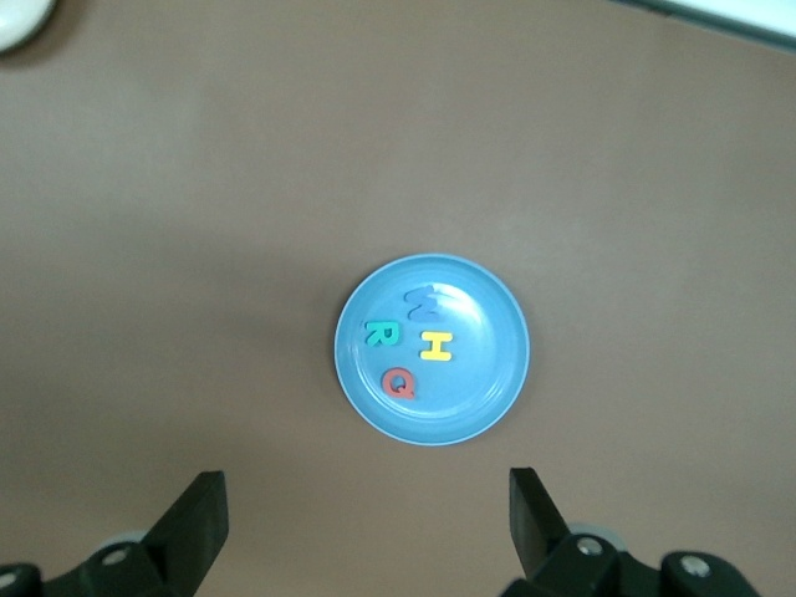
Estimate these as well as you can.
Operator: Does the blue plate at pixel (432, 341) fit in 14 inches of space side to side?
Robot: Yes.
Operator: How far is the blue plate at pixel (432, 341) from me, looking through this camera?
Robot: 19.8 inches.
